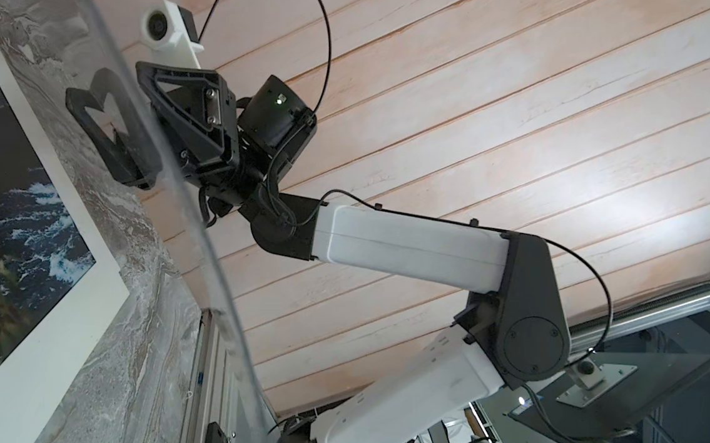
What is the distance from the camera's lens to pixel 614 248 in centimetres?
82.2

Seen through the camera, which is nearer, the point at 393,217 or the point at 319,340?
the point at 393,217

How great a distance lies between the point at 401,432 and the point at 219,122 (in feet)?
1.068

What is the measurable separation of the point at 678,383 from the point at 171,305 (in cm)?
73.5

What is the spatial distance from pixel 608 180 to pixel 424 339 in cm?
38.0

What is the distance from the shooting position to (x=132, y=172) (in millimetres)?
324

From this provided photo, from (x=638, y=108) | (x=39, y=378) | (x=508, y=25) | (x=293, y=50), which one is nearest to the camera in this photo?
(x=39, y=378)

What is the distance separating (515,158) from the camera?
0.721 meters

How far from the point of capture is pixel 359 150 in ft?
2.160

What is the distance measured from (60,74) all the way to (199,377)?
1.277 ft

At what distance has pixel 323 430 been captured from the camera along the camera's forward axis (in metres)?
0.432

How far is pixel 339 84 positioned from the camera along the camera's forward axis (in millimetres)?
613

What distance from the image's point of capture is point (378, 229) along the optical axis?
419 millimetres

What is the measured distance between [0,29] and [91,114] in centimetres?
14.8

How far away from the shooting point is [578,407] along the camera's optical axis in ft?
2.458

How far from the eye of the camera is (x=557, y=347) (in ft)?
1.330

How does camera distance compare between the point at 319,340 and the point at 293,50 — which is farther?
the point at 319,340

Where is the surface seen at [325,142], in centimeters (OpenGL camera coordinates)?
(-5.0, 10.9, -64.1)

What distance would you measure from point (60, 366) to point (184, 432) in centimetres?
20.5

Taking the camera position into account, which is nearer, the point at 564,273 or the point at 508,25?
the point at 508,25

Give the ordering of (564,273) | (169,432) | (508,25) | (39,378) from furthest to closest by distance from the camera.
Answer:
1. (564,273)
2. (508,25)
3. (169,432)
4. (39,378)

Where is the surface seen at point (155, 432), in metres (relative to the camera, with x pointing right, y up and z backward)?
(-0.201, -0.200, -0.384)

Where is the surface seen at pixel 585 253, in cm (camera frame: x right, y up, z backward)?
(37.8, -5.5, -81.4)
